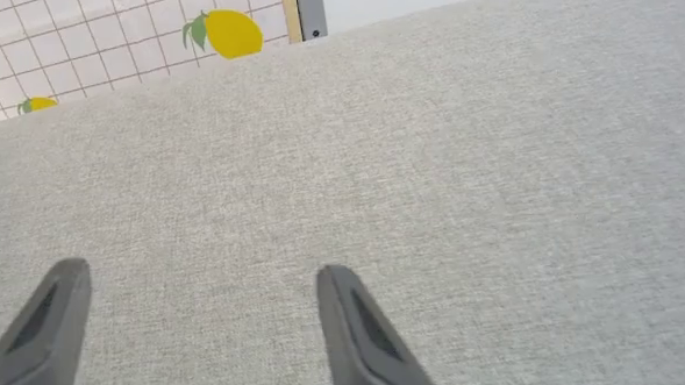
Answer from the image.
**Question:** For pixel x=79, y=233 and pixel x=101, y=378, whose distance to the camera is larger?
**Answer:** pixel x=79, y=233

**Question:** What's the range from the camera to pixel x=476, y=28? Measure in centimeters. Leave out the unit.
**Answer:** 38.2

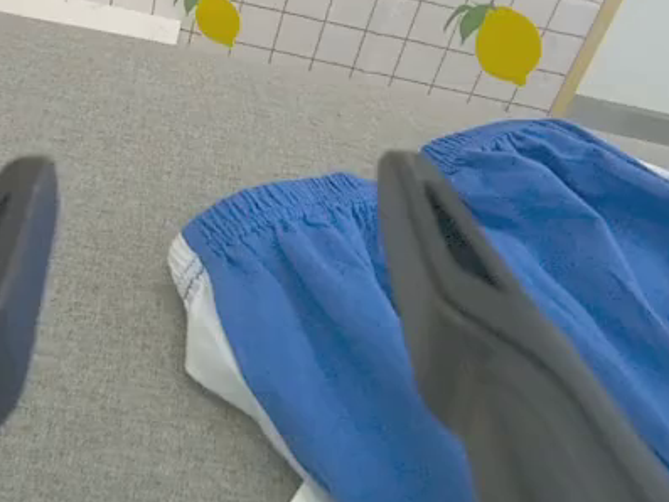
**Question:** For pixel x=253, y=415 and pixel x=236, y=155, whose distance to the camera is larger?
**Answer:** pixel x=236, y=155

**Question:** What's the range from the camera to pixel x=627, y=184? Measure in centimeters. Leave out the unit.
**Answer:** 34.5

